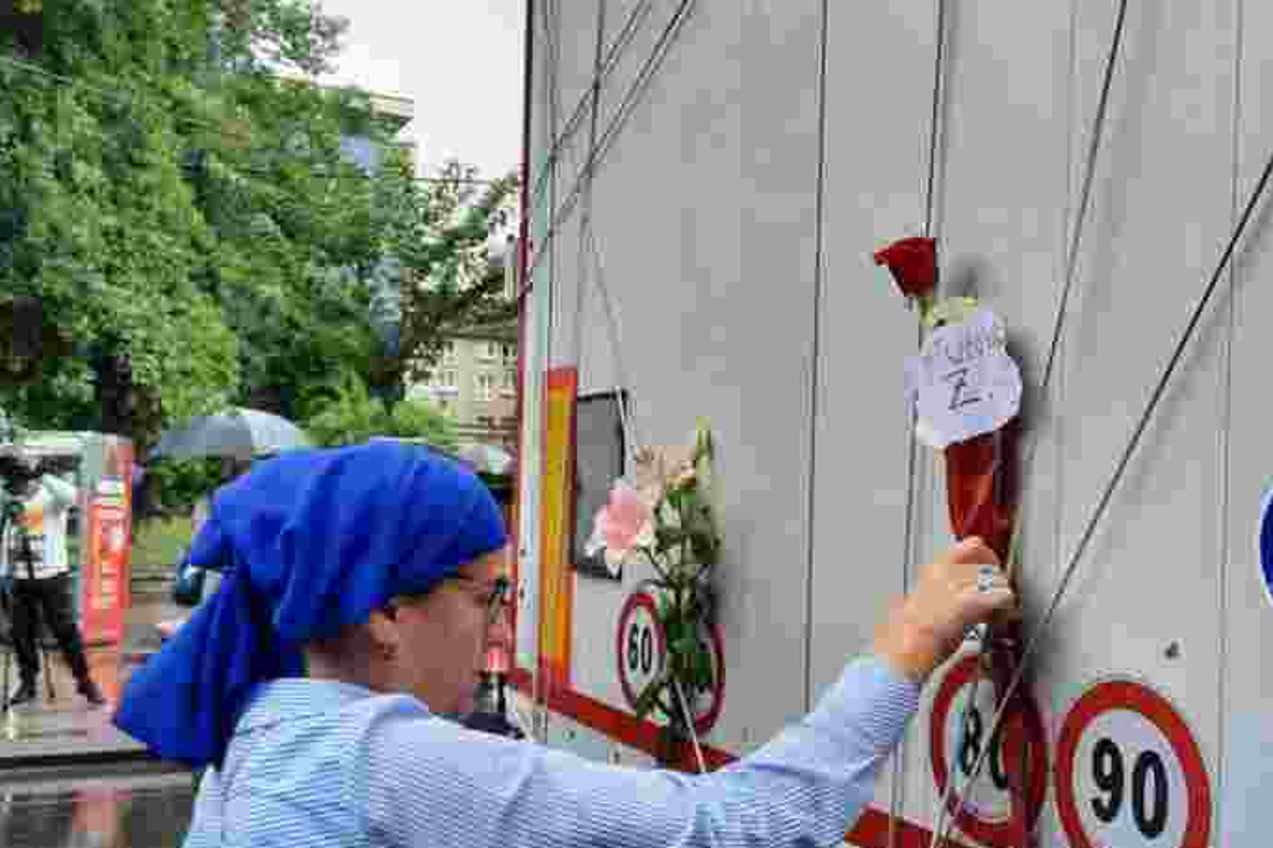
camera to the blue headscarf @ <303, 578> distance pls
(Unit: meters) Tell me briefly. From the lens, the blue headscarf @ <303, 578> is about 1.773 meters away.
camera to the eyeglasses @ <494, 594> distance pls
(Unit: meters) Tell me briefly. From the lens, the eyeglasses @ <494, 594> is about 1.910 meters away.
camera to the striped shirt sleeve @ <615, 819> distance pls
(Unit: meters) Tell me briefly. From the lens, the striped shirt sleeve @ <615, 819> is about 1.696 meters away.
